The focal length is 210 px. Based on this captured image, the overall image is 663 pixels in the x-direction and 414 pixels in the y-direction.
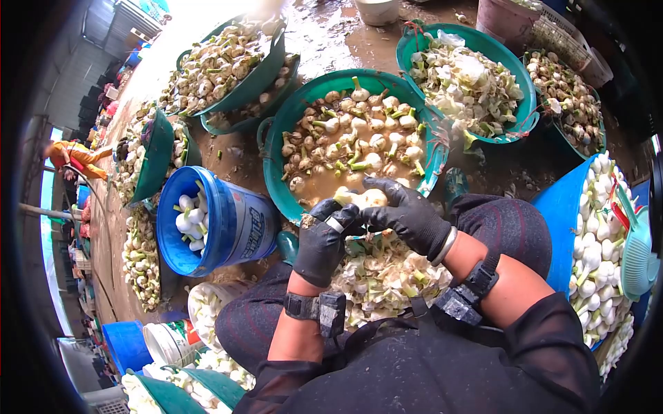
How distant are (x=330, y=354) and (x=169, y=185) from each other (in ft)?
2.20

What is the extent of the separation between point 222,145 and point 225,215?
0.69 metres

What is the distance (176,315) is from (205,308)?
2.550ft

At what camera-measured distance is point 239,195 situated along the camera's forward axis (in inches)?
23.40

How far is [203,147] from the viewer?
1019mm

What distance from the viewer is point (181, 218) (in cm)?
53.8

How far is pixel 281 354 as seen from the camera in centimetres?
24.9

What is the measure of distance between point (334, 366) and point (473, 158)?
0.78 m

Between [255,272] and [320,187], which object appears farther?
[255,272]

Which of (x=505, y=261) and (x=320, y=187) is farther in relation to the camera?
(x=320, y=187)

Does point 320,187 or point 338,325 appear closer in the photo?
point 338,325

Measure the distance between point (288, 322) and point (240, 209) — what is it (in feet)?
1.31

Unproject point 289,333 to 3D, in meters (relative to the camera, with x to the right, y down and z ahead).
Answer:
(-0.077, 0.185, 0.261)

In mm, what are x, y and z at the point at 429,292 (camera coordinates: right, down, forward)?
(241, 241, 524)

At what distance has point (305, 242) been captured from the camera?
0.29m

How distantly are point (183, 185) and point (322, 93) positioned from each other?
0.59 m

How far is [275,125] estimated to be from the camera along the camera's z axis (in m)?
0.67

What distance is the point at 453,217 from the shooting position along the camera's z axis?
0.52 m

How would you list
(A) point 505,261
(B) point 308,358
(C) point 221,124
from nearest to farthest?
(A) point 505,261
(B) point 308,358
(C) point 221,124

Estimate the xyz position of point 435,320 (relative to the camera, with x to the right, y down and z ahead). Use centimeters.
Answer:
(17.0, 20.9, 32.1)

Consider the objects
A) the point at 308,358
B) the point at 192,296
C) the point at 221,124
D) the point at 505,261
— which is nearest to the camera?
the point at 505,261

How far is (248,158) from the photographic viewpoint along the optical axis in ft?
2.94

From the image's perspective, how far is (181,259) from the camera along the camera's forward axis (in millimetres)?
528
